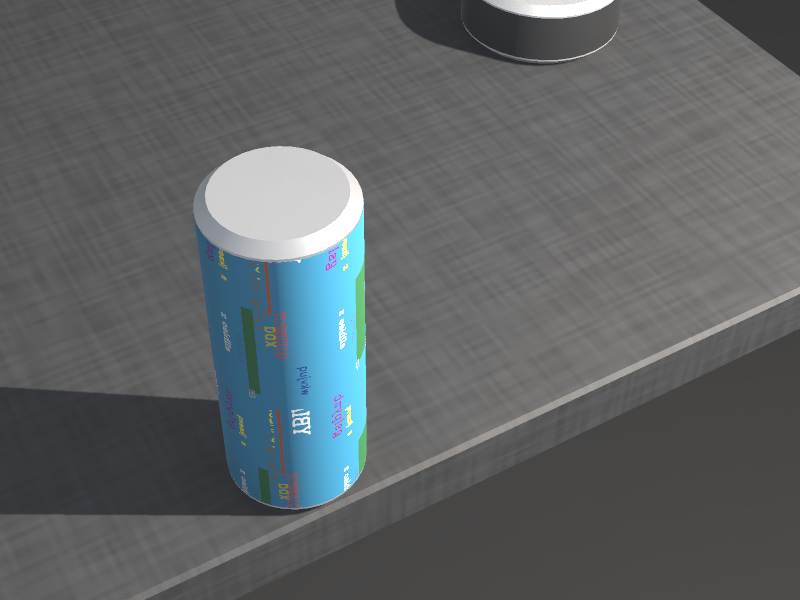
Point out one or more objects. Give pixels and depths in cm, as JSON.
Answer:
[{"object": "can", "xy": [286, 321], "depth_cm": 41.1}]

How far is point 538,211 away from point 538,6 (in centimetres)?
12.2

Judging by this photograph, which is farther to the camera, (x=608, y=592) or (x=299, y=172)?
(x=608, y=592)

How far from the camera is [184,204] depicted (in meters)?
0.606

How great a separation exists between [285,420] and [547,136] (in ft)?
0.846

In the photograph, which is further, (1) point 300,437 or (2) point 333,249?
(1) point 300,437

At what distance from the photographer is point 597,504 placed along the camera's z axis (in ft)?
5.277

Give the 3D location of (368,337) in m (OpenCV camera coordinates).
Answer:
(-0.013, 0.016, 0.548)

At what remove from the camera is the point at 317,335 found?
0.420 metres

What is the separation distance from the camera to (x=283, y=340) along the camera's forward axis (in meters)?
0.417

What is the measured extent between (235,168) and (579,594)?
1.196 metres

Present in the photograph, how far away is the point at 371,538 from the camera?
1.570 metres

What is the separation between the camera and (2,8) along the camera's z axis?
2.356 ft

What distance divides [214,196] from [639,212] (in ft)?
0.855

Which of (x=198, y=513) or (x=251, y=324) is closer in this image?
(x=251, y=324)

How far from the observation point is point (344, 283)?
41.3cm

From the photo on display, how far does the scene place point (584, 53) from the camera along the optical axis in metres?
0.684

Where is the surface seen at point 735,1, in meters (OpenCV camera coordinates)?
(0.612, -0.545, 2.401)
